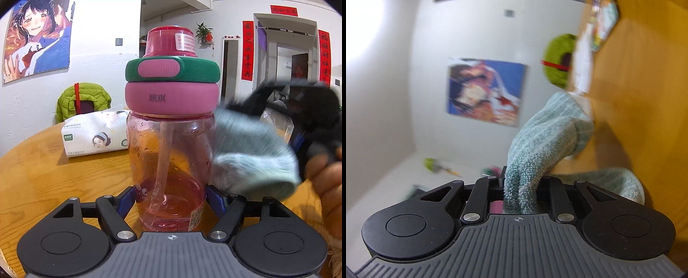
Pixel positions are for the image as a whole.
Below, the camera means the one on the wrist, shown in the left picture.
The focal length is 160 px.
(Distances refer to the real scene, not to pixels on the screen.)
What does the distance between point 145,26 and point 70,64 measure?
3.124m

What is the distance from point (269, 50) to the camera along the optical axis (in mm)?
2546

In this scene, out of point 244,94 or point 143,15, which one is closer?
point 244,94

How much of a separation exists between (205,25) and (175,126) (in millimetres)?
3234

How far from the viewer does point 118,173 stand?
257mm

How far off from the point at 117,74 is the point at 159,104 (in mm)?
1723

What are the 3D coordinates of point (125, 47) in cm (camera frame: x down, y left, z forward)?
(-114.1, 52.8, 143.5)

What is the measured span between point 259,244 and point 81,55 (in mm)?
1697

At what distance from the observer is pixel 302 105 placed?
11.0 cm

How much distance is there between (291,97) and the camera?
0.112m

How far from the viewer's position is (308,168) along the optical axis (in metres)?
0.116

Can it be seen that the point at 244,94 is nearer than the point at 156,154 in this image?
No

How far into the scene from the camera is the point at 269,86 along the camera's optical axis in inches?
4.63

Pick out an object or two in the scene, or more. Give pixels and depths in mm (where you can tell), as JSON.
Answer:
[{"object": "wooden table", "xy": [42, 171], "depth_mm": 241}, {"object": "tissue pack", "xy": [93, 134], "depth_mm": 291}, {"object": "towel", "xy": [250, 154]}, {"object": "clear bag", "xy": [276, 122]}, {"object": "bottle", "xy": [171, 154], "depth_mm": 97}]

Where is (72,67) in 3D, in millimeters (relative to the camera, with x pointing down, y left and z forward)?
(-772, 943, 1113)

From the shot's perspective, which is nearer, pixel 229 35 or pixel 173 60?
pixel 173 60

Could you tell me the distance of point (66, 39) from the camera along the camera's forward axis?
0.933m

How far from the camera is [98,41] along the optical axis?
1182mm
